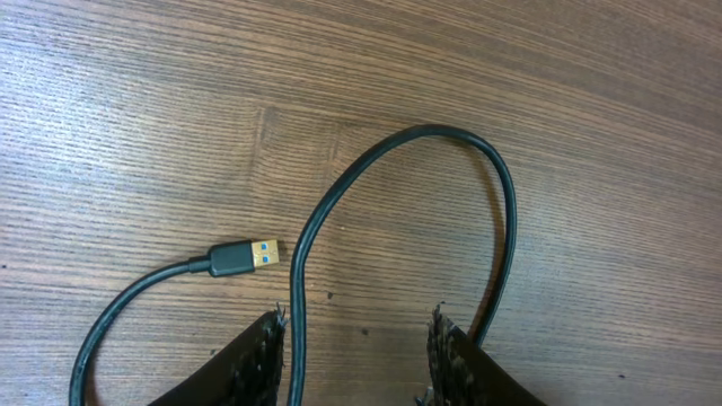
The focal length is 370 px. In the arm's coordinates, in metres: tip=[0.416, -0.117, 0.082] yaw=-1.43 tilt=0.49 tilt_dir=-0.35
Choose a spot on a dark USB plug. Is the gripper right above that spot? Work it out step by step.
Dark USB plug: at (246, 256)
Going straight down, the gripper lands at: (315, 265)
Gap right in the image: about -0.032 m
Gap up in the image: about 0.007 m
Image right, in the arm's axes = (cos(yaw), sin(yaw)) = (cos(-1.43), sin(-1.43)) = (0.140, -0.990)
Image up, in the arm's axes = (-sin(yaw), cos(yaw)) = (0.990, 0.140)
Move = gap right * image right + gap up * image up = -0.032 * (0.140, -0.990) + 0.007 * (0.990, 0.140) = (0.002, 0.033) m
Goal = tip + move = (0.416, -0.117) + (0.002, 0.033) = (0.418, -0.084) m
Distance to move = sqrt(0.002^2 + 0.033^2) = 0.033 m
Lined up (within 0.02 m)? 0.033 >= 0.02, so no
